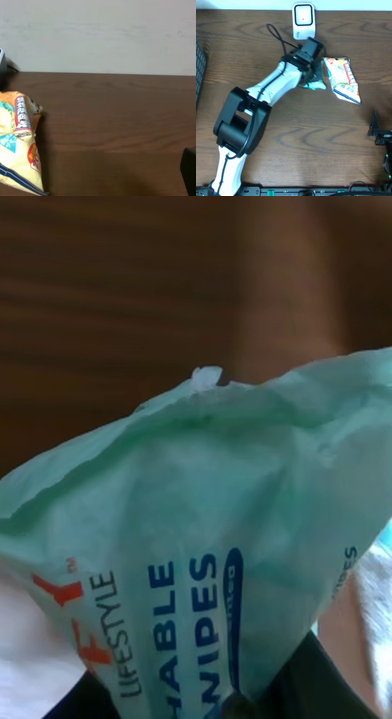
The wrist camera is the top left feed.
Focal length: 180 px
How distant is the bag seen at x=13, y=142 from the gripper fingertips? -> The gap is 16.2 centimeters.
